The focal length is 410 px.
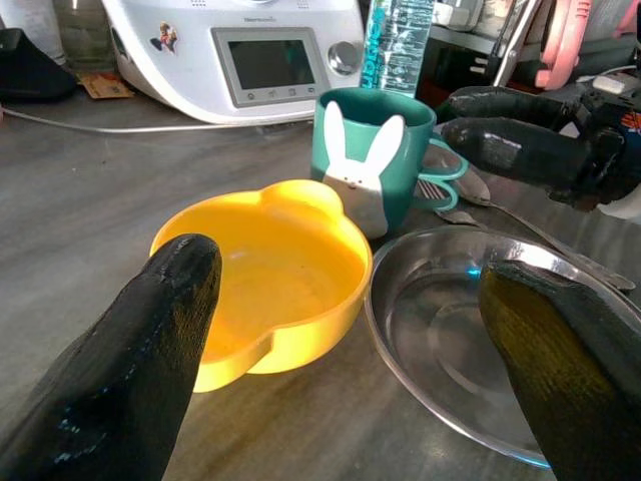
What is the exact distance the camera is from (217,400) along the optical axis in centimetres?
18.8

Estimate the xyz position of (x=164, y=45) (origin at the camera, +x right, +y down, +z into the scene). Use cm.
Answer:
(-14.8, -17.9, 37.6)

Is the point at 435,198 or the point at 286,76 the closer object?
the point at 435,198

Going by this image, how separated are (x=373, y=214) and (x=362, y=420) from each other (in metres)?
0.131

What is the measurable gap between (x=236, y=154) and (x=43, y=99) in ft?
0.770

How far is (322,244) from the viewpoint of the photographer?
9.29 inches

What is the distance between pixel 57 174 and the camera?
1.081 ft

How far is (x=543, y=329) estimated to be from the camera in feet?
0.245

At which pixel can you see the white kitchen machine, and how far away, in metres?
(239,49), 0.416 metres

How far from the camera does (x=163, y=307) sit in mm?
69

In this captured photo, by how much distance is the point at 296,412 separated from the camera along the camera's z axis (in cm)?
18.8

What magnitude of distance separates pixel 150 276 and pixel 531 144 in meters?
0.195

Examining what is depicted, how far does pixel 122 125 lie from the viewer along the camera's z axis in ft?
1.366

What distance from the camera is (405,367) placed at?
0.671 feet

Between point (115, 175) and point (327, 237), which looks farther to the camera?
point (115, 175)

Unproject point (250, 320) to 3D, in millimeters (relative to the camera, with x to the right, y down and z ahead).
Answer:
(-39, 44, 217)

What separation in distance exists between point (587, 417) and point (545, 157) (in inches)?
6.72

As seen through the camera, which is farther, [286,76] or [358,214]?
[286,76]
